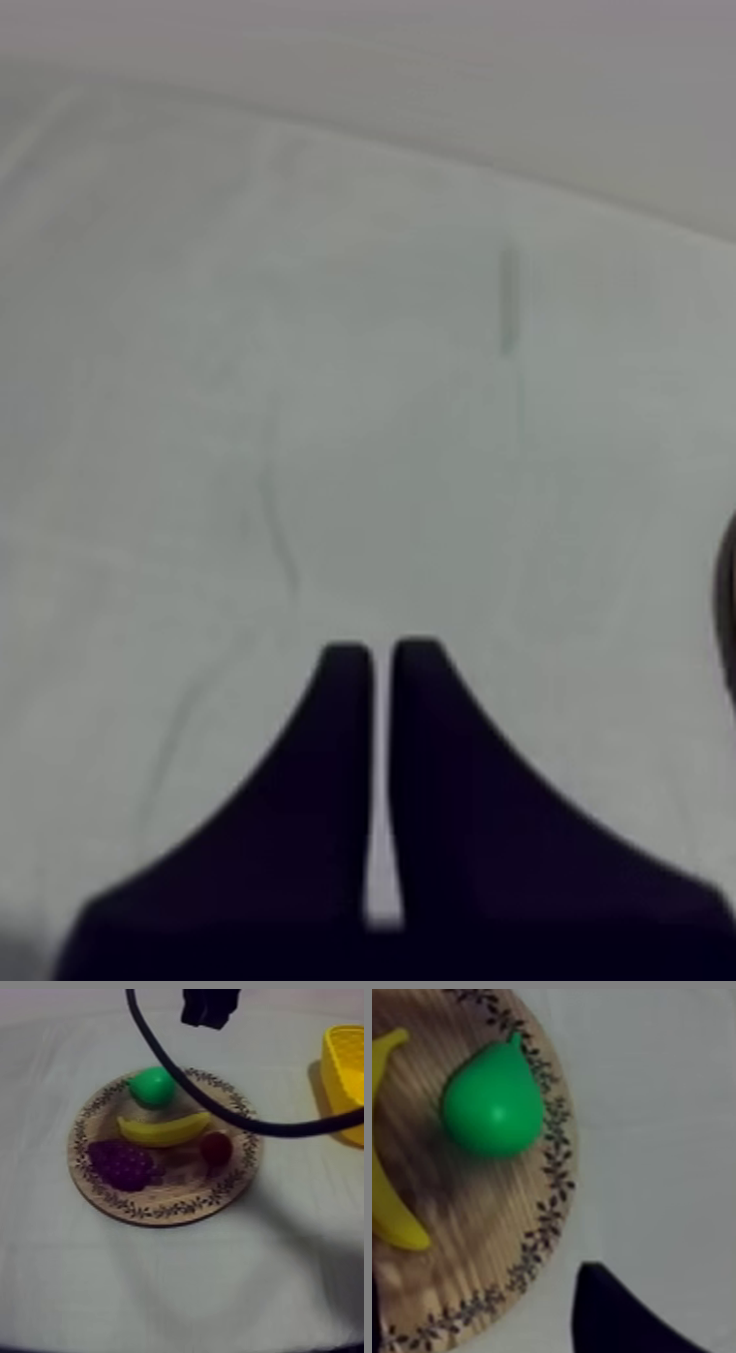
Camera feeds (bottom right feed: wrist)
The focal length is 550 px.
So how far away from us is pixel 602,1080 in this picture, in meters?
Around 0.424m
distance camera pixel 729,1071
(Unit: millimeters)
Around 479mm
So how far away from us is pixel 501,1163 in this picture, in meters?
Around 0.385m
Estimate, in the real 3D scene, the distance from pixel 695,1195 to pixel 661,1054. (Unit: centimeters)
Around 12.4cm
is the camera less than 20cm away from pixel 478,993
No
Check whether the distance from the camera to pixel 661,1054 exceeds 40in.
No
